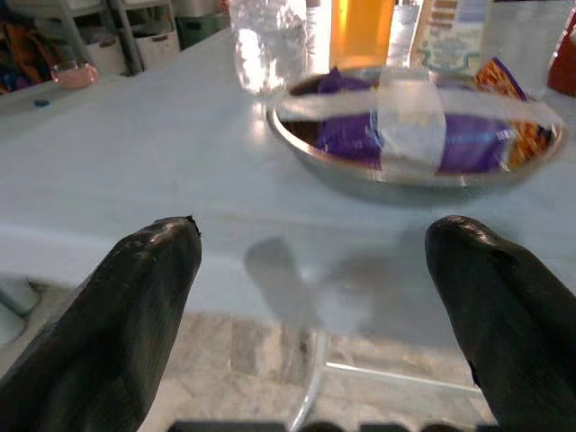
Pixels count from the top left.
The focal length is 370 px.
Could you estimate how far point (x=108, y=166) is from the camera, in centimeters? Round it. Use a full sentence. The depth of point (x=108, y=166) is 25 centimeters.
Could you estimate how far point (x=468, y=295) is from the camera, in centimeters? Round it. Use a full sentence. The depth of point (x=468, y=295) is 8 centimeters.
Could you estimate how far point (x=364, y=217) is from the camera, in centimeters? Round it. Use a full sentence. The depth of point (x=364, y=217) is 19 centimeters.
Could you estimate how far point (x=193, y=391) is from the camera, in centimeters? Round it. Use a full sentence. The depth of point (x=193, y=391) is 88 centimeters.
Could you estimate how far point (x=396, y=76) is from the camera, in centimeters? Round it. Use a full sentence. The depth of point (x=396, y=76) is 25 centimeters.
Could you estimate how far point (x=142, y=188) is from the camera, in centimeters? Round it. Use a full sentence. The depth of point (x=142, y=188) is 23 centimeters.
